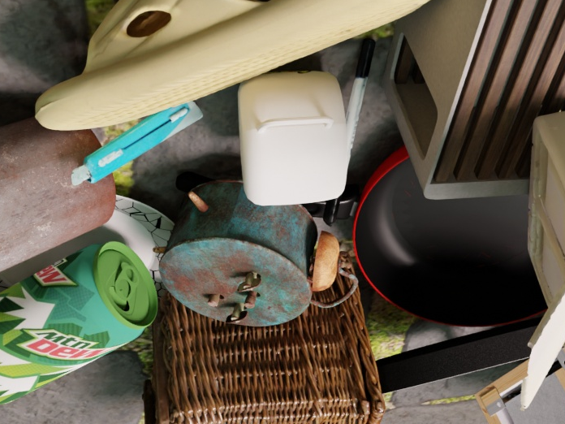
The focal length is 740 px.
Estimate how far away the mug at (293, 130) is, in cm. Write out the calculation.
Edges: (293, 72), (293, 204)
Physical size across the view ≈ 9.2 cm
Size in pixels = 204 - 72 = 132 px
Depth = focal length * physical size / size in pixels = 740 * 9.2 / 132 = 51.6 cm
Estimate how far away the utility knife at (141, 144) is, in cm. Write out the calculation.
Edges: (71, 181), (196, 104)
Physical size across the view ≈ 9.9 cm
Size in pixels = sqrt((196 - 71)^2 + (181 - 104)^2) = 147 px
Depth = focal length * physical size / size in pixels = 740 * 9.9 / 147 = 49.8 cm
